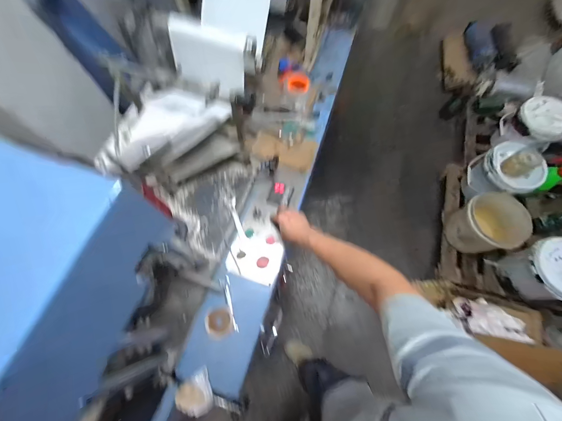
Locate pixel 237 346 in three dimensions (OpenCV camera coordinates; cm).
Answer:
(-11.2, 34.8, 63.7)

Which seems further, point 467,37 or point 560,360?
point 467,37

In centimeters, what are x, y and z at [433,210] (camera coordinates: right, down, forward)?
(90.3, 0.3, 147.0)

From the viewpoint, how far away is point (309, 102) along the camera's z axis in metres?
0.892

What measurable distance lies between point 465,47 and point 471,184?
1.256 metres

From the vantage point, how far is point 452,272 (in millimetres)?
1384

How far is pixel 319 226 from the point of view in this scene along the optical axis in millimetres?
1649

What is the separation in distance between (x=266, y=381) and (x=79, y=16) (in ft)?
6.185

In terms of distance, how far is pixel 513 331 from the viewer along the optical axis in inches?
45.51

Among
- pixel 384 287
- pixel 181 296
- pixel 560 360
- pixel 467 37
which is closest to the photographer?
pixel 384 287

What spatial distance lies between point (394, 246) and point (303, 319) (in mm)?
711

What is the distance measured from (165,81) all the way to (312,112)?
18.98 inches

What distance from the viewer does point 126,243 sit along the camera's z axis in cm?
31.7

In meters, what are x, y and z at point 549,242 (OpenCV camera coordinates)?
(1.252, 0.149, 1.157)

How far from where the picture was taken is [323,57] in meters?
1.020

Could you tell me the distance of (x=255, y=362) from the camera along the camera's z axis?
1266mm

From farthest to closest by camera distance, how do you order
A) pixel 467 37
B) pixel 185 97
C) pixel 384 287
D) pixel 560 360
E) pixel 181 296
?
pixel 467 37 → pixel 560 360 → pixel 185 97 → pixel 181 296 → pixel 384 287

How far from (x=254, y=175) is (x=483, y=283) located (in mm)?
1408

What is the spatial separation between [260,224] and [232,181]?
0.549 feet

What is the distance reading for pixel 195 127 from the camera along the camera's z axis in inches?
25.27

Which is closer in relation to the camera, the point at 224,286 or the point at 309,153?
the point at 224,286

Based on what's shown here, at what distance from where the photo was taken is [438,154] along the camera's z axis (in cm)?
159.7

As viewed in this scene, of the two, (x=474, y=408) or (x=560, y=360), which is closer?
(x=474, y=408)
